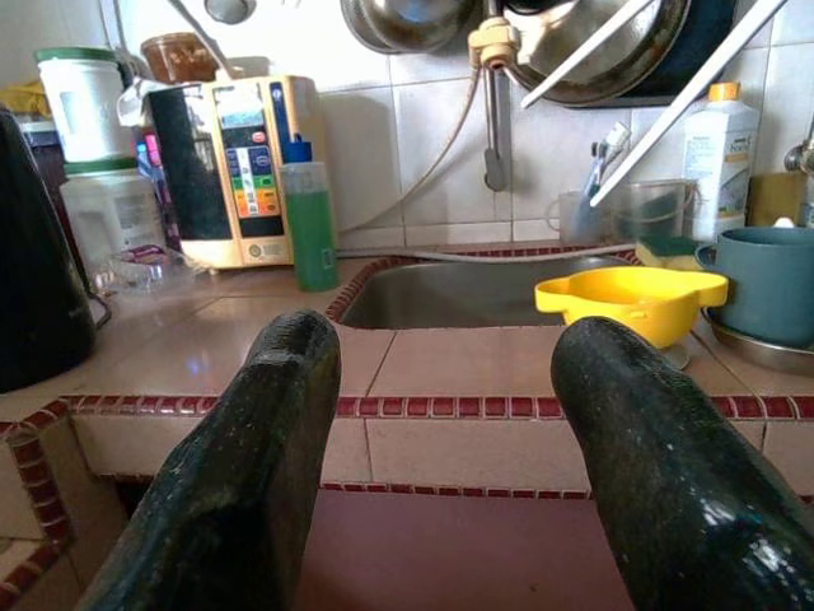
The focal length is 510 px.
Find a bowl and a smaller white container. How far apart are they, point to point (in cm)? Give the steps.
Bowl: at (656, 302), depth ≈ 36.7 cm
Smaller white container: at (80, 77), depth ≈ 74.3 cm
Offset across the image ≈ 73.3 cm
Depth offset = 74.3 - 36.7 = 37.6 cm
Distance = √(offset across the image² + depth offset²) = √(73.3² + 37.6²) = 82.4 cm
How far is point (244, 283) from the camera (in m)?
0.769
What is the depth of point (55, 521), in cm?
43.3
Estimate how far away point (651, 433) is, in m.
0.070
